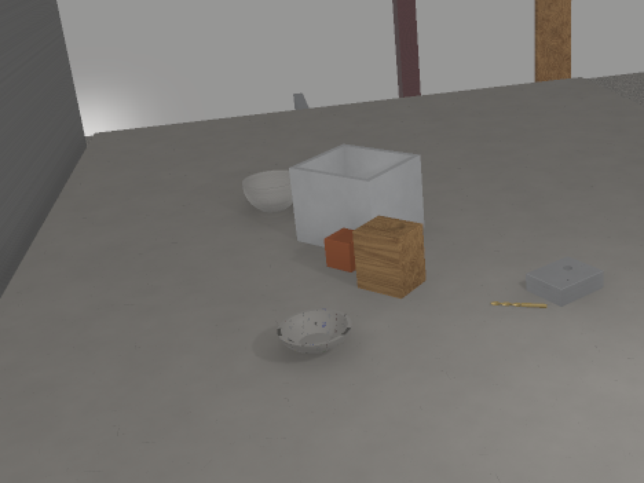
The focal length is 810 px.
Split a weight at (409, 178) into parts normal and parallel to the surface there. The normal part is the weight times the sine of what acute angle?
0°
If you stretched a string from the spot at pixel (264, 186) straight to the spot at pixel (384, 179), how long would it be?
31.8 cm
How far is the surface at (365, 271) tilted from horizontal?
90°
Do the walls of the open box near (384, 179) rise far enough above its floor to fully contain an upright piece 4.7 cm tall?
yep
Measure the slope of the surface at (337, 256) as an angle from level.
90°
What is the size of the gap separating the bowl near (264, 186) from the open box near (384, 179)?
8.0 cm
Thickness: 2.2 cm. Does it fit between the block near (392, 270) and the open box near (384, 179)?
yep
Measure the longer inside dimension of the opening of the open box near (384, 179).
12.2 cm
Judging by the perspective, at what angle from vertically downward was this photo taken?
67°
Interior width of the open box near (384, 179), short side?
10.6 cm
